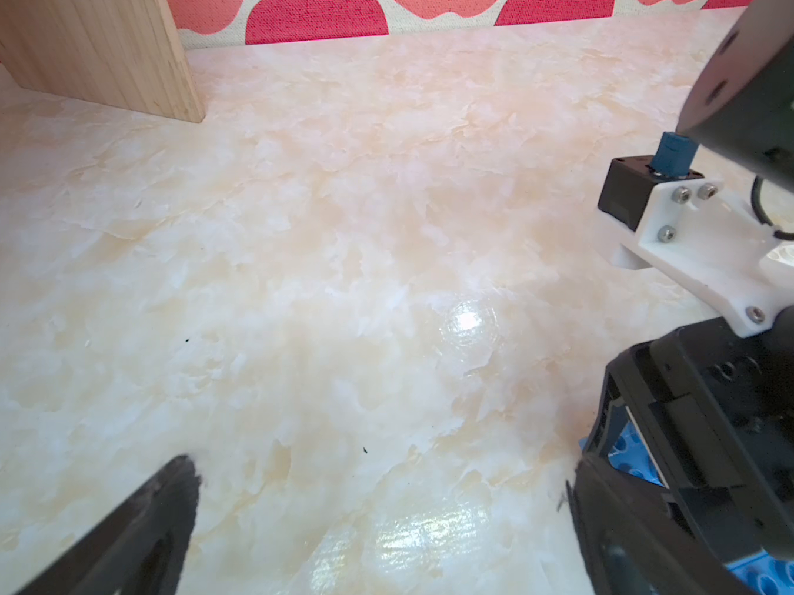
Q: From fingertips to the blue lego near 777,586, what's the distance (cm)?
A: 15.6 centimeters
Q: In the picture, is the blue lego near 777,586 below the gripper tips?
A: yes
